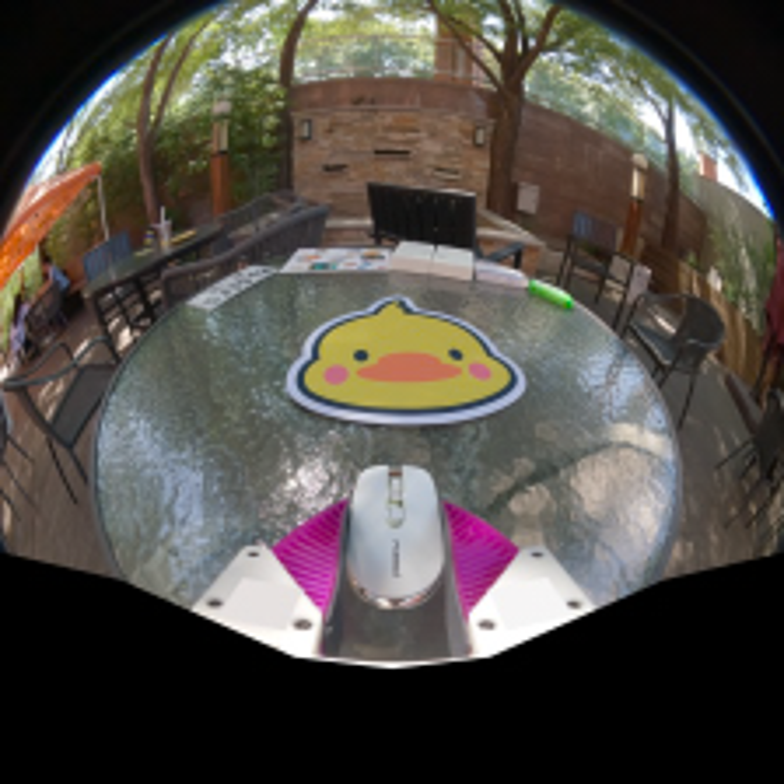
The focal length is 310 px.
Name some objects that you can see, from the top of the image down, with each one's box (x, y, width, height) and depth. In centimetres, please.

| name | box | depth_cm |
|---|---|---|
| black metal chair | [368, 182, 157, 88] | 96.8 |
| black metal chair | [238, 206, 91, 60] | 76.5 |
| black metal chair | [556, 210, 74, 94] | 193.9 |
| black metal chair | [161, 248, 84, 64] | 72.7 |
| green marker | [528, 280, 46, 28] | 49.9 |
| yellow duck mouse pad | [287, 298, 238, 129] | 32.4 |

